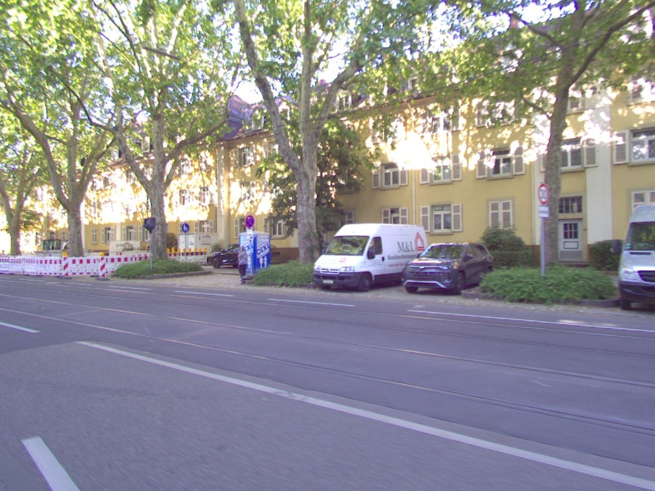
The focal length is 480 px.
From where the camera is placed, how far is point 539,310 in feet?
39.4

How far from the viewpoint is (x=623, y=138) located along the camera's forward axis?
22963mm

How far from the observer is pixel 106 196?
169ft

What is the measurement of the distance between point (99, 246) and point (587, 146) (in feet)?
158

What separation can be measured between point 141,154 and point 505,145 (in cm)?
2952

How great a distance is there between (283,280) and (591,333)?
11881 millimetres

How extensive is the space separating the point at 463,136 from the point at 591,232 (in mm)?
8594

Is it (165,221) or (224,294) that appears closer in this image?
(224,294)

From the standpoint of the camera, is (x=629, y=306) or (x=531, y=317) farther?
(x=629, y=306)

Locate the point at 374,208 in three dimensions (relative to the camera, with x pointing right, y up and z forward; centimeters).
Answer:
(310, 237, 3140)

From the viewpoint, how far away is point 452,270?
48.1ft

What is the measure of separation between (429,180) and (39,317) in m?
23.0

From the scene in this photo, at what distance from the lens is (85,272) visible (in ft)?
98.0

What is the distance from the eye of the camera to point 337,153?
28151mm

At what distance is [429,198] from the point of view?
29.0 metres

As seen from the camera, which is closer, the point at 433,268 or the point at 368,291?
the point at 433,268

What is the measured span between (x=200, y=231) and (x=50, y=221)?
30.3 metres

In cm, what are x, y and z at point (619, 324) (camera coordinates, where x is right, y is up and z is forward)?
(576, -150, 955)

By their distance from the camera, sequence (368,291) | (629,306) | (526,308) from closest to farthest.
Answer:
(629,306)
(526,308)
(368,291)

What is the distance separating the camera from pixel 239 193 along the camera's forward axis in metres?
39.4

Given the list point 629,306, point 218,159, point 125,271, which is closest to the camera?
point 629,306

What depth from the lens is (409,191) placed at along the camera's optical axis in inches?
1175

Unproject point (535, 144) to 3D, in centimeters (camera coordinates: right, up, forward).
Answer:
(1101, 519, 2526)
